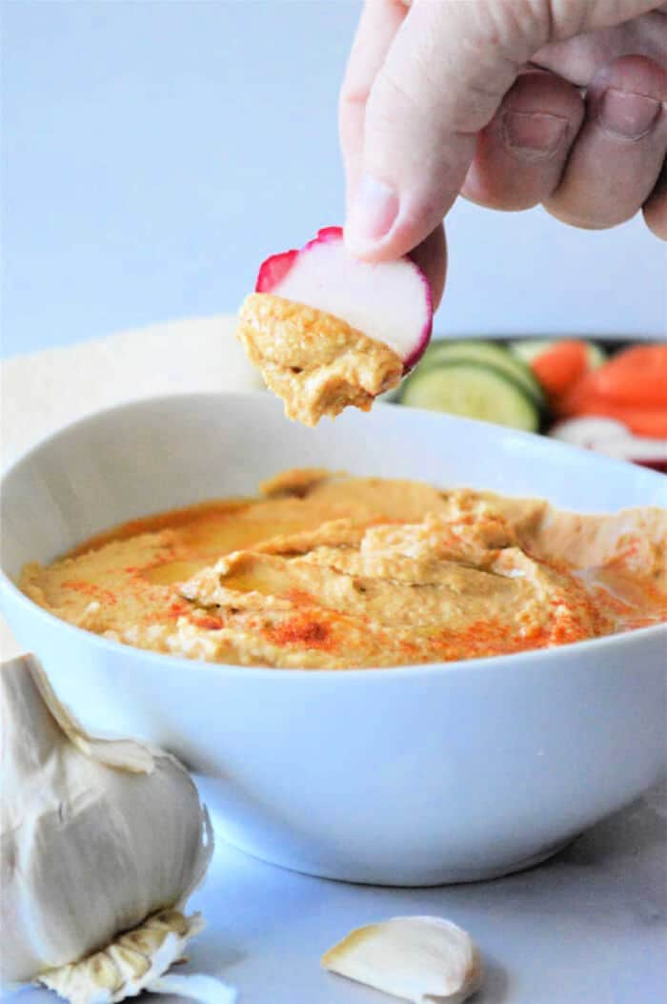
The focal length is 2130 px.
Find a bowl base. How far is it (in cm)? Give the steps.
Position in the image: (414, 876)
Edge pixels: (215, 834), (558, 852)
Span in pixels = √((558 - 215)² + (852 - 834)²) = 343 px
Actual span ≈ 6.4 cm
Depth = focal length · actual span / span in pixels = 2130 · 6.4 / 343 = 39.7 cm
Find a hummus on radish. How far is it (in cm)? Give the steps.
Position in the image: (335, 325)
Edge pixels: (247, 352), (430, 299)
Span in pixels = √((430 - 247)² + (352 - 299)²) = 191 px
Actual span ≈ 3.7 cm
Depth = focal length · actual span / span in pixels = 2130 · 3.7 / 191 = 41.3 cm
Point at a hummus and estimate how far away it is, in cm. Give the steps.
Position in the image: (313, 358)
Edge pixels: (239, 319), (381, 392)
Span in pixels = √((381 - 239)² + (392 - 319)²) = 160 px
Actual span ≈ 3.1 cm
Depth = focal length · actual span / span in pixels = 2130 · 3.1 / 160 = 41.3 cm
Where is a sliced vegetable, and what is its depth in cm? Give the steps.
Position in the image: (355, 291)
Edge pixels: (272, 255), (432, 323)
Span in pixels = √((432 - 272)² + (323 - 255)²) = 174 px
Actual span ≈ 3.4 cm
Depth = focal length · actual span / span in pixels = 2130 · 3.4 / 174 = 41.6 cm
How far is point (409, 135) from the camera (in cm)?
41.4
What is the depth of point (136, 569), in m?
0.440
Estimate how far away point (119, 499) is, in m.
0.481
